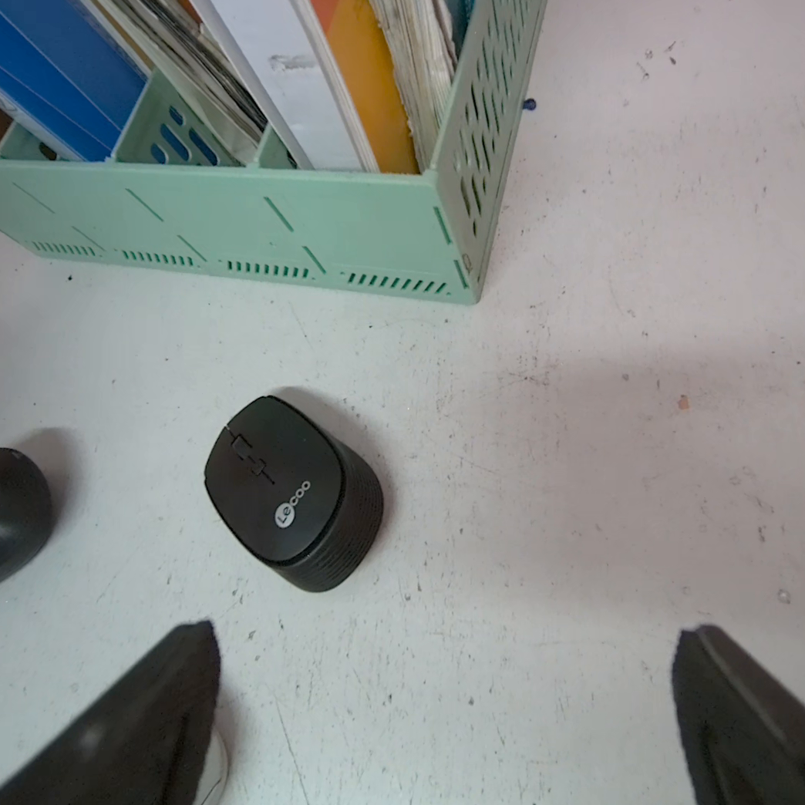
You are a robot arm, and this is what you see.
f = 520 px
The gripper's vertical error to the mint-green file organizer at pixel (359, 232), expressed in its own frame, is 3.2 centimeters up.
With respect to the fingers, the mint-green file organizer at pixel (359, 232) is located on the left.
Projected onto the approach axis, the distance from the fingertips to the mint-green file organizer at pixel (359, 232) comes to 17.4 centimeters.
